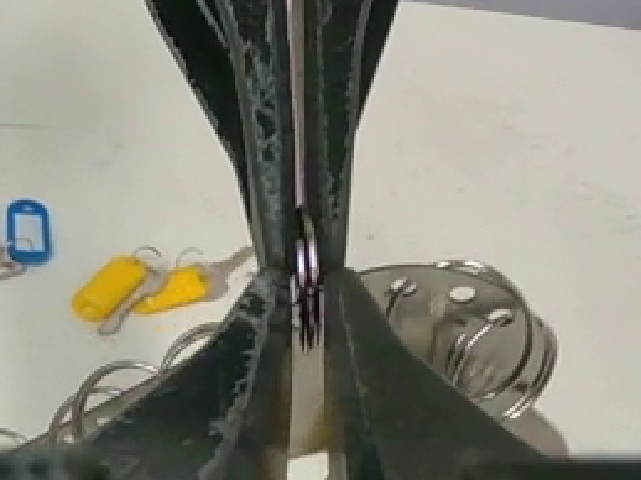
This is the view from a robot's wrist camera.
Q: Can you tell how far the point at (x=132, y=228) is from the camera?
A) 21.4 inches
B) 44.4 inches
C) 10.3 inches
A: A
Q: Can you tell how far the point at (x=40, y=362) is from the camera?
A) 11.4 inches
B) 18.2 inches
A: B
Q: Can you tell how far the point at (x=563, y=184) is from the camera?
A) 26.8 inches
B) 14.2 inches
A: A
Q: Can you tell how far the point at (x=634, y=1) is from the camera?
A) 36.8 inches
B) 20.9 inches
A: A
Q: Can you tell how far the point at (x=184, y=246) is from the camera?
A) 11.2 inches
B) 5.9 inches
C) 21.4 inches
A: C
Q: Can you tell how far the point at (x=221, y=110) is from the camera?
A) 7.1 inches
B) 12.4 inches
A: A
